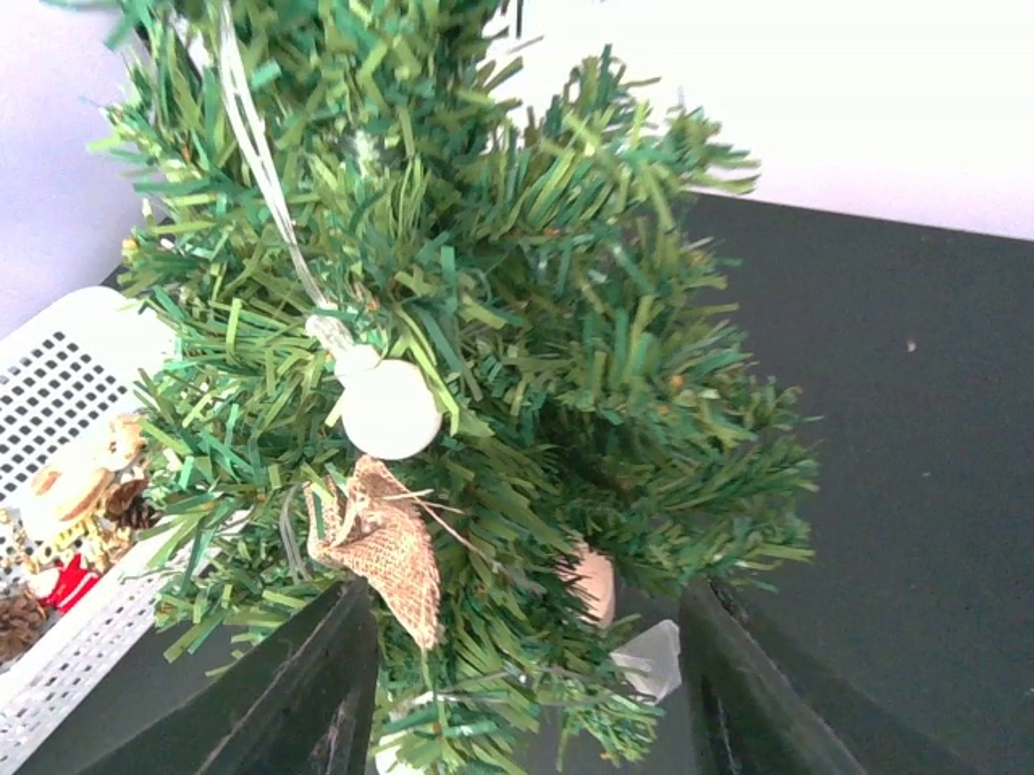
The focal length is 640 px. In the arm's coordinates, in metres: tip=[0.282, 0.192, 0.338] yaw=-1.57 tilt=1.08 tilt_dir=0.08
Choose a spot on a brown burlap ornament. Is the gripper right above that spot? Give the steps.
Brown burlap ornament: at (380, 541)
Where the gripper would land: (579, 722)
Error right in the picture ≈ -0.032 m
Error up in the picture ≈ 0.019 m
Picture right, in the arm's axes = (cos(yaw), sin(yaw)) = (cos(-1.57), sin(-1.57)) = (0.001, -1.000)
Picture up, in the arm's axes = (-sin(yaw), cos(yaw)) = (1.000, 0.001)
Move = error right × picture right + error up × picture up = -0.032 × (0.001, -1.000) + 0.019 × (1.000, 0.001) = (0.019, 0.032) m
New position = tip + move = (0.282, 0.192) + (0.019, 0.032) = (0.301, 0.224) m
Distance to move = √(0.019² + 0.032²) = 0.037 m
Lined up (within 0.02 m)? 0.037 ≥ 0.02, so no
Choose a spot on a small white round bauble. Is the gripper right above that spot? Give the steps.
Small white round bauble: at (390, 409)
Where the gripper would land: (579, 722)
Error right in the picture ≈ -0.018 m
Error up in the picture ≈ 0.023 m
Picture right, in the arm's axes = (cos(yaw), sin(yaw)) = (cos(-1.57), sin(-1.57)) = (0.001, -1.000)
Picture up, in the arm's axes = (-sin(yaw), cos(yaw)) = (1.000, 0.001)
Move = error right × picture right + error up × picture up = -0.018 × (0.001, -1.000) + 0.023 × (1.000, 0.001) = (0.023, 0.018) m
New position = tip + move = (0.282, 0.192) + (0.023, 0.018) = (0.305, 0.210) m
Distance to move = √(0.023² + 0.018²) = 0.029 m
Lined up (within 0.02 m)? 0.029 ≥ 0.02, so no
